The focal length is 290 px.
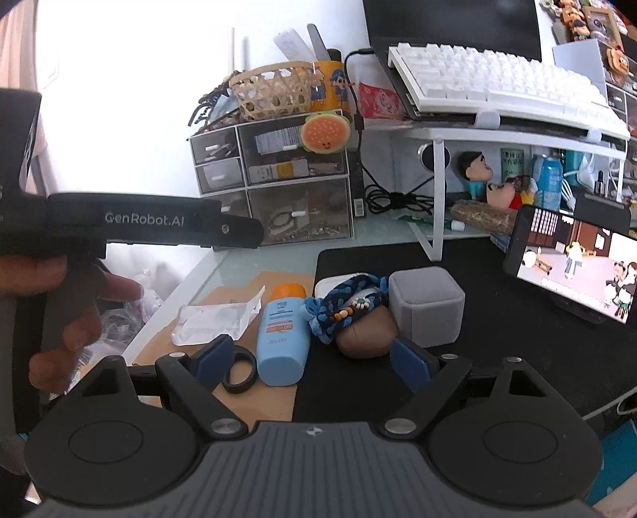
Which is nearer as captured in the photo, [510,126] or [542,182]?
[510,126]

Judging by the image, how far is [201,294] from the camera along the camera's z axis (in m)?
0.33

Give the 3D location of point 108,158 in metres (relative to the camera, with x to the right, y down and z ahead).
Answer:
(-0.484, -0.258, 0.533)

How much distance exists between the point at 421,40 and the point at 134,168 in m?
0.62

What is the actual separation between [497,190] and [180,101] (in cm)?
60.0

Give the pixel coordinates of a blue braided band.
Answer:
(342, 309)

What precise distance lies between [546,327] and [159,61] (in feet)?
2.42

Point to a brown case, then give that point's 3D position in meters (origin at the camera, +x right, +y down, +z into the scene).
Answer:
(368, 333), at (0.037, 0.044, 0.195)

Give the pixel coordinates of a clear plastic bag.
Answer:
[217,321]

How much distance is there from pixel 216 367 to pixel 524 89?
0.38 metres

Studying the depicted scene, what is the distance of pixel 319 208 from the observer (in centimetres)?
40.9

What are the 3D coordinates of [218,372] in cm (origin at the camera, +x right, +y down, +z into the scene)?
(-3.8, 4.1, 10.9)

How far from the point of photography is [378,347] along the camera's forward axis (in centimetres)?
19.1

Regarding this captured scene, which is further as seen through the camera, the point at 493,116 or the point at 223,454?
the point at 493,116

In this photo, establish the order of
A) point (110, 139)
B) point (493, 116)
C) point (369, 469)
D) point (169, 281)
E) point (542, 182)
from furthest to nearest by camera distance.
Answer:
point (169, 281), point (110, 139), point (542, 182), point (493, 116), point (369, 469)

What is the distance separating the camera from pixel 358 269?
0.33 metres

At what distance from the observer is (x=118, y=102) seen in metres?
0.47

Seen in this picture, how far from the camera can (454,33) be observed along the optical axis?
32.9 cm

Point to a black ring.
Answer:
(239, 369)

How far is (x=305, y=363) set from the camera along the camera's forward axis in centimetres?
20.4

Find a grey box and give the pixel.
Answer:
(426, 309)

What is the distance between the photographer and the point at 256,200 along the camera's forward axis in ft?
1.33

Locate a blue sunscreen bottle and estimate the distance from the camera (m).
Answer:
(283, 335), 0.208 m
